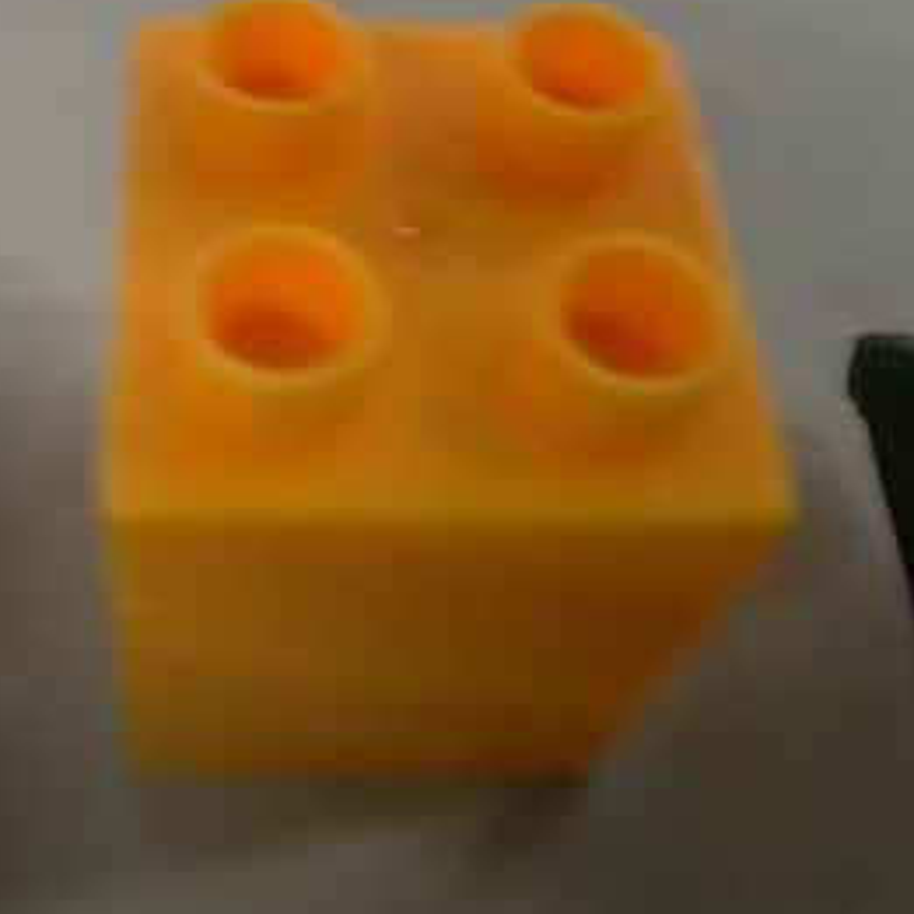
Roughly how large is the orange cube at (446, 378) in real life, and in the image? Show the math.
Physical span ~ 4.8 cm
Endpoints: (446, 29), (446, 775)
Span in pixels = 775 - 29 = 746 px
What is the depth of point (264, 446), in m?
0.069
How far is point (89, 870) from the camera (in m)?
0.086
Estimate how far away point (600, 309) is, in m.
0.074
